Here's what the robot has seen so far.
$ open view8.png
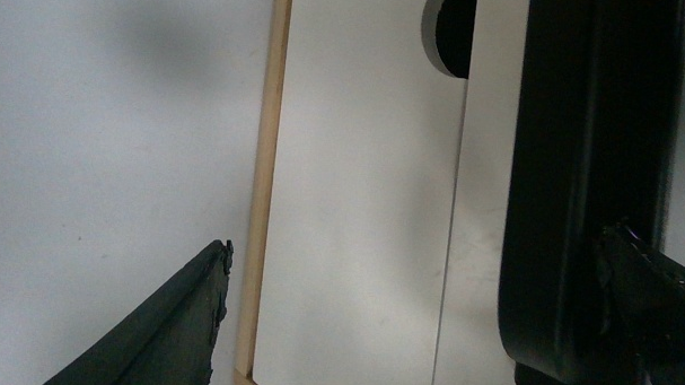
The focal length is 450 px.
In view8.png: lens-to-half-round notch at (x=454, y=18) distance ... 15 centimetres
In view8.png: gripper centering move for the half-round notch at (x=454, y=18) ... 2 centimetres right, then 3 centimetres up
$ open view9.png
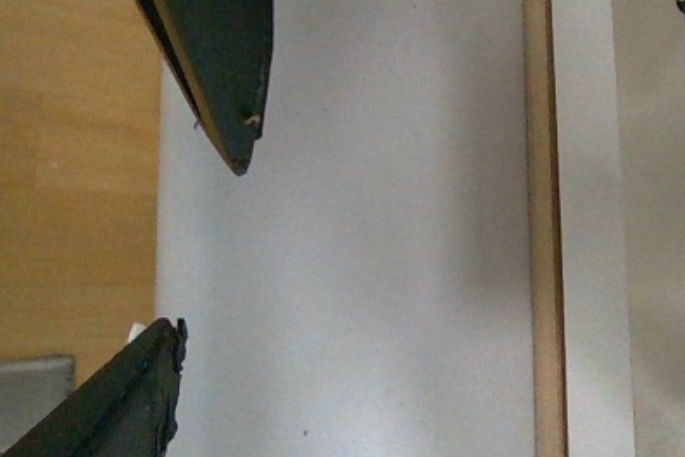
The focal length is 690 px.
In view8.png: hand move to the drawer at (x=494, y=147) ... 3 centimetres right, then 0 centimetres up, then 4 centimetres forward
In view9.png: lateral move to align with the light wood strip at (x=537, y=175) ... 6 centimetres right
